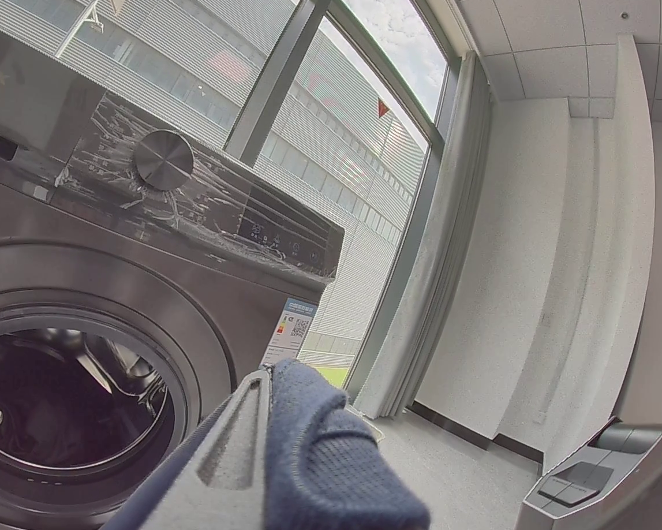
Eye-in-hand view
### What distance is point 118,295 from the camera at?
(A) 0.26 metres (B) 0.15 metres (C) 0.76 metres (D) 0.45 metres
A

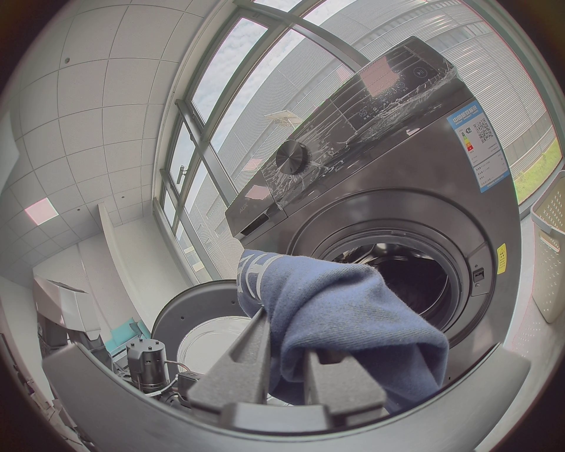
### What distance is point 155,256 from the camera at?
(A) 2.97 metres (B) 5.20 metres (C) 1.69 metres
A

